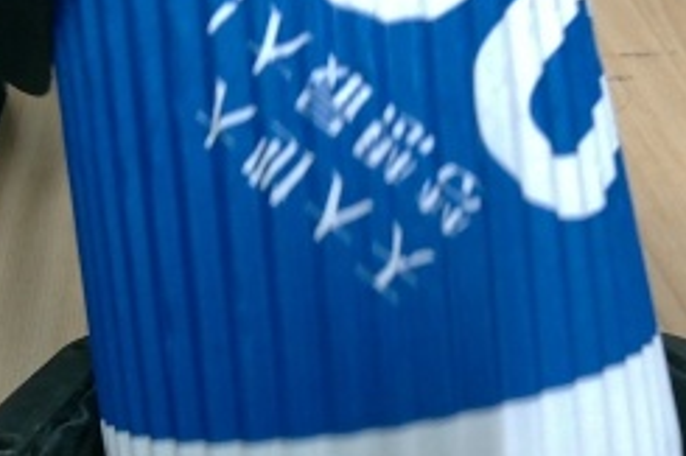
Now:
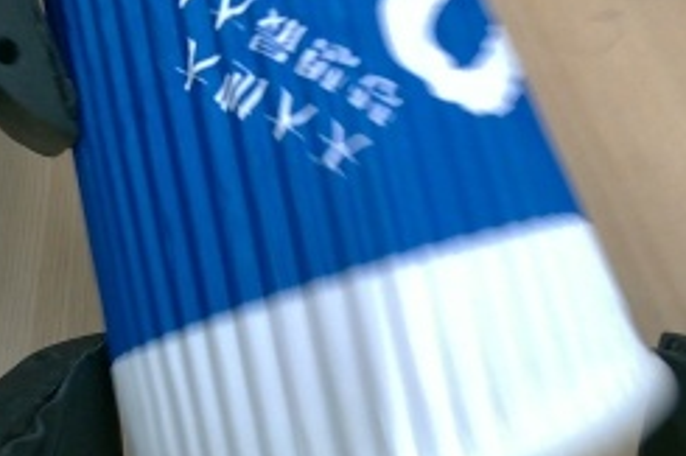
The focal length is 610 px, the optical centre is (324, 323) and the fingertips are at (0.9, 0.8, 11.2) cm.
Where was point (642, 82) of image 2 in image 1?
[658, 137]
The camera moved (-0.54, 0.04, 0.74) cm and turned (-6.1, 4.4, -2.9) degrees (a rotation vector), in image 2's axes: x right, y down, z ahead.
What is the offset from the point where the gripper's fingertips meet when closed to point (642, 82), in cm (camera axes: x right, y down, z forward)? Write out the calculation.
Same point in image 1: (658, 137)
Lens distortion: small
Without the rotation = (658, 137) rotated by (6.1, -4.4, 2.9) degrees = (621, 89)
Disparity in x = 621 − 642 = -21 px
Pixels from centre = 621 − 324 = 297 px
Depth = (focal length × move right − pixels from centre × move ahead) ÷ disparity = (610 × (-0.54) − 297 × 0.74) ÷ (-21) = (-329.4 − 219.78) ÷ (-21) = -549.18 ÷ (-21) = 26.2 cm
Right of the camera = (x − centre x) × depth ÷ focal length = (642 − 324) × 26.2 ÷ 610 = 13.7 cm
Down from the camera = (y − centre y) × depth ÷ focal length = (82 − 323) × 26.2 ÷ 610 = -10.4 cm
Offset = (right, down, depth) − fingertips = (13.7, -10.4, 26.2) − (0.9, 0.8, 11.2) = (12.8, -11.2, 15.0) cm
Would closing now pinch that exact spot? no
